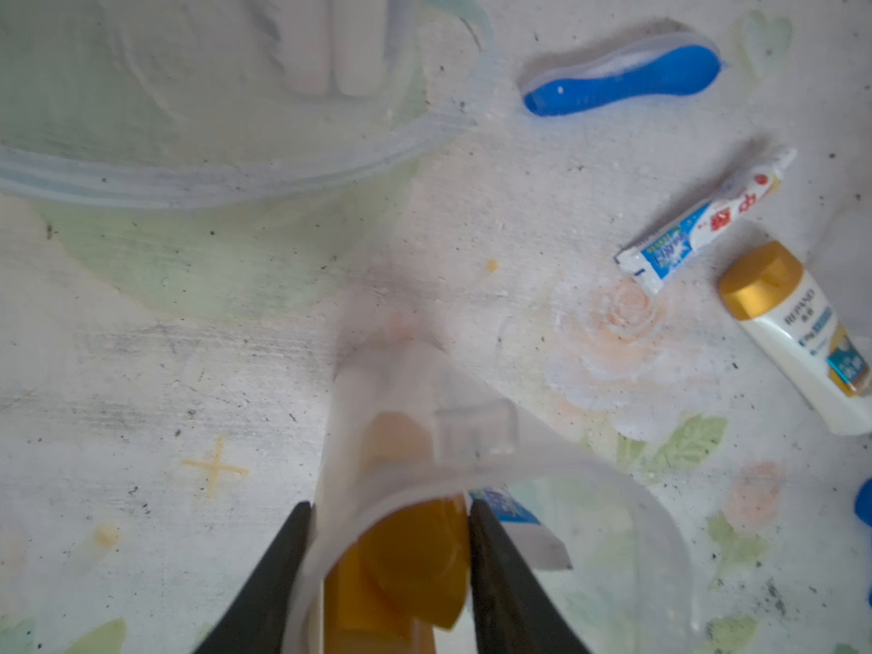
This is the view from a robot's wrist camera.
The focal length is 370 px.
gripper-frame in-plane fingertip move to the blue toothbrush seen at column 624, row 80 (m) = right by 0.117 / up by 0.104
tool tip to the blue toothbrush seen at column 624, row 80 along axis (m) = 0.154
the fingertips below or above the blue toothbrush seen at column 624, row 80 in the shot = below
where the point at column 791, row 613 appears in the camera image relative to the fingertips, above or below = below
